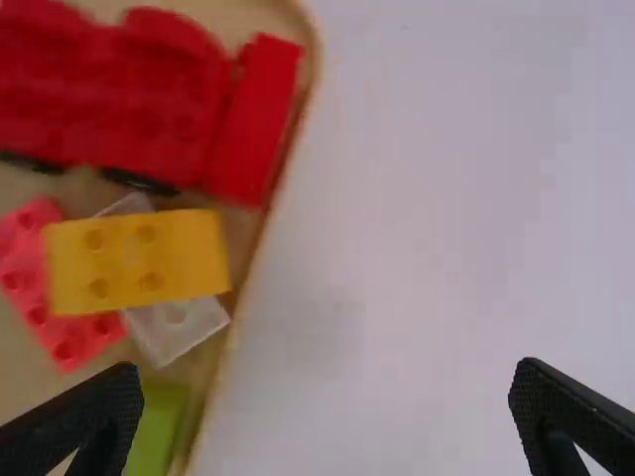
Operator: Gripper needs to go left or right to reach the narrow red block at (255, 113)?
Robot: Left, no doubt.
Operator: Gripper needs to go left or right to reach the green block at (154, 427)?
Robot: Left, no doubt.
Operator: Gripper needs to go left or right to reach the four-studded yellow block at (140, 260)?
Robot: Left, no doubt.
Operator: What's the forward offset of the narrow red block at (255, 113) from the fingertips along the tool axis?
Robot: Looks like 7.9 centimeters.
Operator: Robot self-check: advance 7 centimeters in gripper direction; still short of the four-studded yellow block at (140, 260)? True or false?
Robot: False
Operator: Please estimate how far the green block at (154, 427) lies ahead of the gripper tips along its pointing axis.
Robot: 2.2 centimeters or so.
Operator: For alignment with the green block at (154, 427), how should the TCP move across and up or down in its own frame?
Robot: It's 6.1 centimeters left and 4.5 centimeters down in the gripper's frame.
